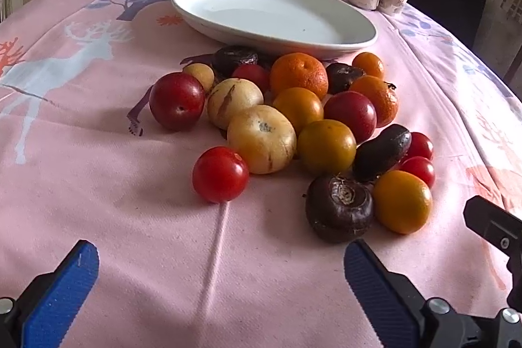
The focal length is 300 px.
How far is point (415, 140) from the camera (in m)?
0.19
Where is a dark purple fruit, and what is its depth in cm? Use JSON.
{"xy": [338, 207], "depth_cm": 14.9}
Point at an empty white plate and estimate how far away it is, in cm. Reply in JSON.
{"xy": [273, 15], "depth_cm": 37.1}
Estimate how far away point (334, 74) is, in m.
0.25
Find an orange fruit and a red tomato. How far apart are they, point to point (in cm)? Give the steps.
Orange fruit: pixel (401, 201), depth ≈ 14.6 cm
Red tomato: pixel (219, 174), depth ≈ 15.4 cm
Gap in the image plane ≈ 10.4 cm
Depth gap = 15.4 - 14.6 = 0.8 cm
Straight-line distance = √(gap in the image plane² + depth gap²) = √(10.4² + 0.8²) = 10.4 cm
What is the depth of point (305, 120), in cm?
18.9
